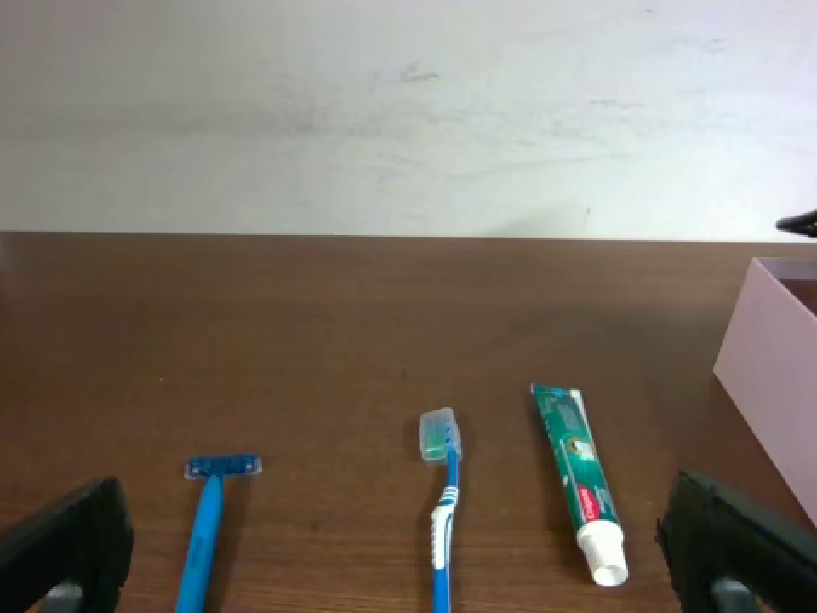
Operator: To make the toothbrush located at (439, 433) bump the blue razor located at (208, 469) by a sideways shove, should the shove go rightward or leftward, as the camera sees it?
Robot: Leftward.
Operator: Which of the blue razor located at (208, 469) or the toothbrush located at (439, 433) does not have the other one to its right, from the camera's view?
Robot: The toothbrush.
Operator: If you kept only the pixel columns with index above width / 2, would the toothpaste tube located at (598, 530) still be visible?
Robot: Yes.
